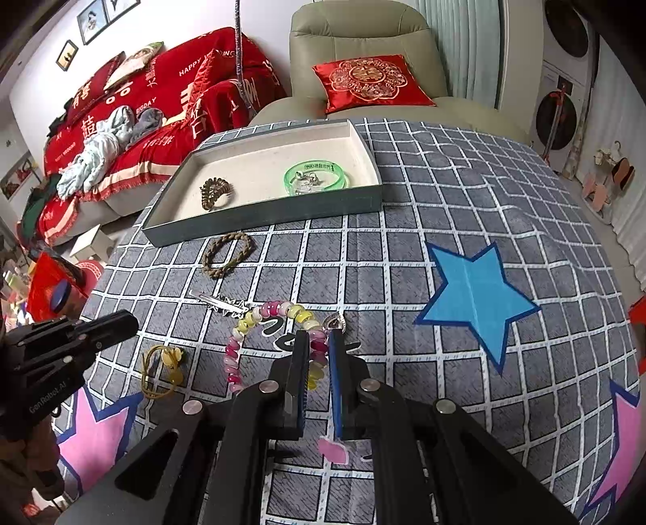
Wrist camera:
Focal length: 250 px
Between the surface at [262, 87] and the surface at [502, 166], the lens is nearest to the surface at [502, 166].
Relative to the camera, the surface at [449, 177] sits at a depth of twenty-eight centimetres.
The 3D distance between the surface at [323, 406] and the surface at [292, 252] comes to fourteen centimetres.
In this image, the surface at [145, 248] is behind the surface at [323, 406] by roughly thirteen centimetres.
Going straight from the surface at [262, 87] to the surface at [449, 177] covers one hundred twenty-two centimetres.
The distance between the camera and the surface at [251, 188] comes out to thirty-one centimetres.
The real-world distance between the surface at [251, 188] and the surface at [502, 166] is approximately forty centimetres.
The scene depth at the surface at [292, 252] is twenty-four centimetres.
